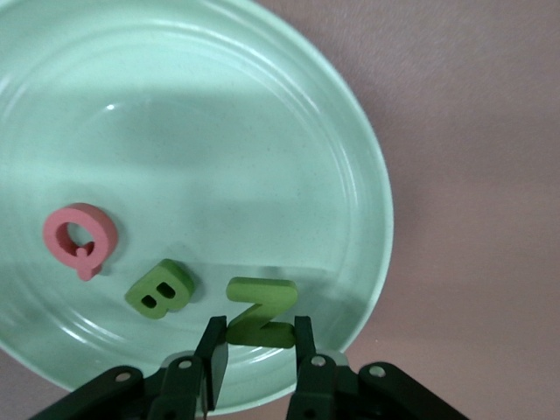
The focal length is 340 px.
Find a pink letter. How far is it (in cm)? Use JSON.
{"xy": [86, 258], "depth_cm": 16.4}
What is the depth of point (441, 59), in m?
0.139
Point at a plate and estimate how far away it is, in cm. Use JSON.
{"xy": [191, 118], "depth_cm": 14.6}
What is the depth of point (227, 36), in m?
0.128
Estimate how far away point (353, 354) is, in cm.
19.0
